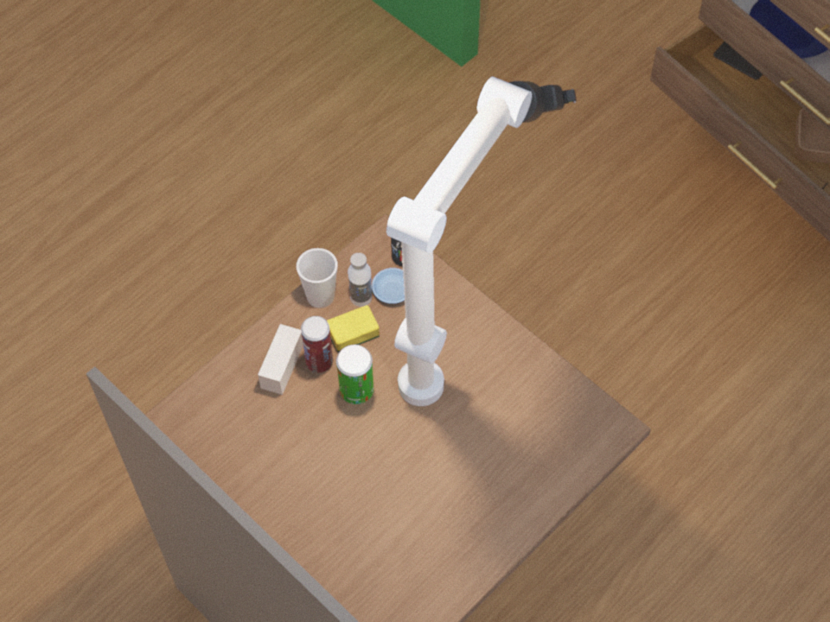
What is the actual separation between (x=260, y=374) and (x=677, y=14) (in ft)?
7.20

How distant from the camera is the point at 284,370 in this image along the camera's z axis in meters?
2.75

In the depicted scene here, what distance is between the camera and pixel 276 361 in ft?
9.03

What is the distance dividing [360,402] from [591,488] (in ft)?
1.52

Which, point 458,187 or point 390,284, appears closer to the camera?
point 458,187

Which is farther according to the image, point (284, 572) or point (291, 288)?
point (291, 288)

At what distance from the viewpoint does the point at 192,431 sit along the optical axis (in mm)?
2741

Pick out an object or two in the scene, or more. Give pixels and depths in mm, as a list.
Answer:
- sponge [354, 328]: 2811 mm

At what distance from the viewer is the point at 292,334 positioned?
278.3 cm

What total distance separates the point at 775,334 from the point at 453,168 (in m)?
1.71

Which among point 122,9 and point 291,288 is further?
point 122,9

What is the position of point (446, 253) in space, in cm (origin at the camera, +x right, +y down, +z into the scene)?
(8.5, -15.5, 392.7)

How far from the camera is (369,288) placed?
2.84 m

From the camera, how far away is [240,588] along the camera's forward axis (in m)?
2.79

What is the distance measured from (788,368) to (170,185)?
1.74 meters

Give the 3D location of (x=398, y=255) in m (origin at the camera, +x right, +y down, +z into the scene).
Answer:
(-0.034, -0.111, 2.889)

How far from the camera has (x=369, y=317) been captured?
9.264 ft

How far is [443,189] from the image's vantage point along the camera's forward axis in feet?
7.61
